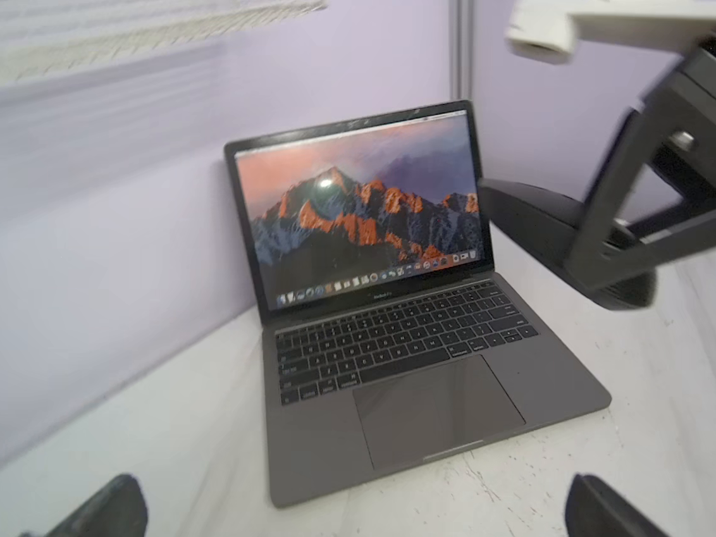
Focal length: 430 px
Should the hand be moved left or right to match up with the laptop near (x=421, y=357)? Return JSON. Answer: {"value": "right"}
How far apart are the jaw tips and the black oval mouse near (x=533, y=212) (centimetres)? Return JSON. Answer: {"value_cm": 15.2}
how far in front of the tool tip is the laptop near (x=421, y=357), along the approach
Measure in centimetres. Return JSON. Answer: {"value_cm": 28.9}
